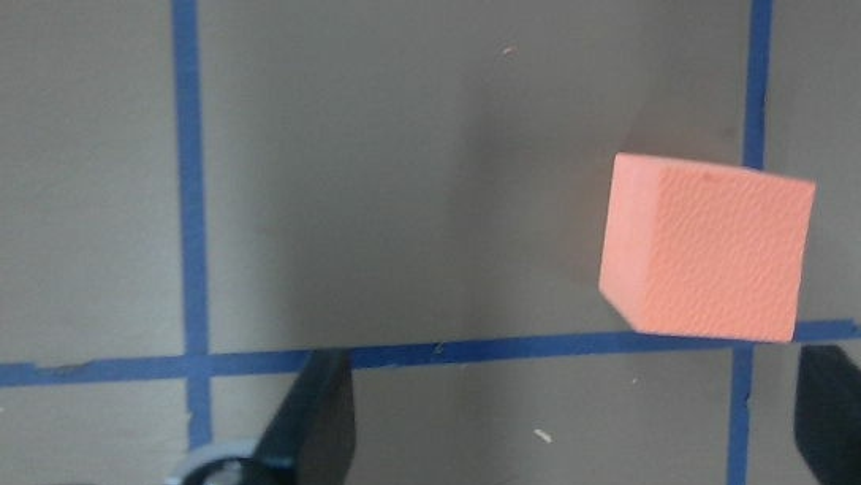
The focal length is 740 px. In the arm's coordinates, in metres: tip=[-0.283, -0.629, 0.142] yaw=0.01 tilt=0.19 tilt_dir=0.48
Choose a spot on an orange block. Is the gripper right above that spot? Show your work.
Orange block: at (705, 238)
Spot straight below the gripper: (491, 232)
Error right in the image ≈ 0.071 m
Error up in the image ≈ 0.006 m
Image right, in the arm's axes = (cos(yaw), sin(yaw)) = (cos(0.01), sin(0.01)) = (1.000, 0.010)
Image up, in the arm's axes = (-sin(yaw), cos(yaw)) = (-0.010, 1.000)
Move = error right · image right + error up · image up = 0.071 · (1.000, 0.010) + 0.006 · (-0.010, 1.000) = (0.071, 0.007) m
Goal = tip + move = (-0.283, -0.629) + (0.071, 0.007) = (-0.212, -0.622) m
Length of the move = √(0.071² + 0.007²) = 0.071 m
Lined up (within 0.02 m)? 0.071 ≥ 0.02, so no
